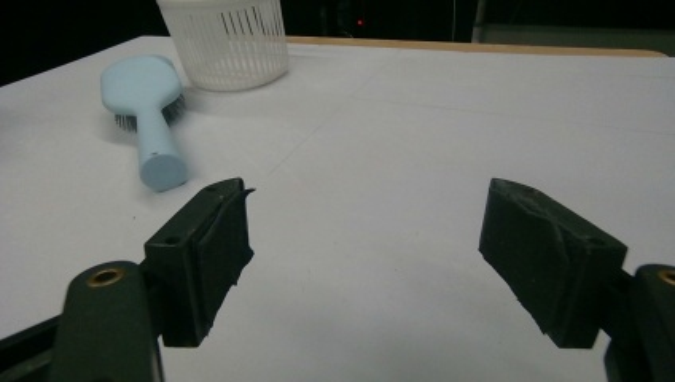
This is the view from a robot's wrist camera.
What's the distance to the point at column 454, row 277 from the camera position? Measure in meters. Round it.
0.16 meters

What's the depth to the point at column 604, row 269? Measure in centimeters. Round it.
7 centimeters

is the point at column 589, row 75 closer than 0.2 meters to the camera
no

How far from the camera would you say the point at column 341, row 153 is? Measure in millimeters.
259 millimeters

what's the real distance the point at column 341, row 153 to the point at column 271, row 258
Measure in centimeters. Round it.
10 centimeters

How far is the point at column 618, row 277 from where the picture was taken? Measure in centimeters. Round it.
7 centimeters

